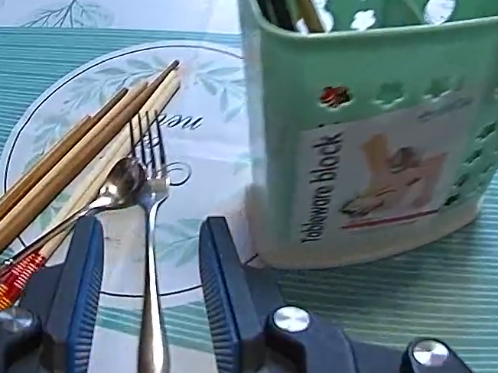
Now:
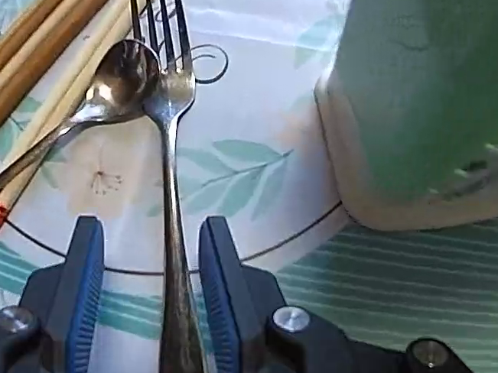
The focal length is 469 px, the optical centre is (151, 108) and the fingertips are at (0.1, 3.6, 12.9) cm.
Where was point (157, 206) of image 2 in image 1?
[142, 257]
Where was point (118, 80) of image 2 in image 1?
[121, 182]
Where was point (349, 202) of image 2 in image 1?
[264, 253]
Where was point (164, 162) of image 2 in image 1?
[147, 231]
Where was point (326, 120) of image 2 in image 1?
[249, 206]
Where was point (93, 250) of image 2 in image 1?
[92, 253]
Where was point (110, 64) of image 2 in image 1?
[116, 172]
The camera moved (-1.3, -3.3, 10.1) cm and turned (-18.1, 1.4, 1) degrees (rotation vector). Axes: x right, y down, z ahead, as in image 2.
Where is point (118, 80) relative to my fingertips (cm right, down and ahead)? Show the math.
Same point in image 1: (121, 182)
Lens distortion: small
Without the rotation = (121, 182) rotated by (18.1, -1.4, -1) degrees = (109, 33)
Disparity in y = 33 - 80 = -47 px
Pixels from centre = 33 - 108 = -75 px
Depth = (focal length · move down - pixels from centre · move ahead) / disparity = (469 · (-3.3) - (-75) · 10.1) / (-47) = (-1547.7 - (-757.5)) / (-47) = -790.2 / (-47) = 16.8 cm
Right of the camera = (x - centre x) · depth / focal length = (118 - 151) · 16.8 / 469 = -1.2 cm
Down from the camera = (y - centre y) · depth / focal length = (80 - 108) · 16.8 / 469 = -1.0 cm
From the fingertips = (right, down, depth) - fingertips = (-1.2, -1.0, 16.8) - (0.1, 3.6, 12.9) = (-1.3, -4.6, 3.9) cm
Between the fingers? no
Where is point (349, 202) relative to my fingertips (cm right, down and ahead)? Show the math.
Same point in image 1: (264, 253)
Lens distortion: significant, but it mostly cancels in the depth
Without the rotation = (264, 253) rotated by (18.1, -1.4, -1) degrees = (248, 98)
Disparity in y = 98 - 202 = -104 px
Pixels from centre = 98 - 108 = -10 px
Depth = (focal length · move down - pixels from centre · move ahead) / disparity = (469 · (-3.3) - (-10) · 10.1) / (-104) = (-1547.7 - (-101)) / (-104) = -1446.7 / (-104) = 13.9 cm
Right of the camera ≈ 6.4 cm
Down from the camera ≈ 3.0 cm
From the fingertips = (right, down, depth) - fingertips = (6.4, 3.0, 13.9) - (0.1, 3.6, 12.9) = (6.3, -0.6, 1.0) cm
Between the fingers? no
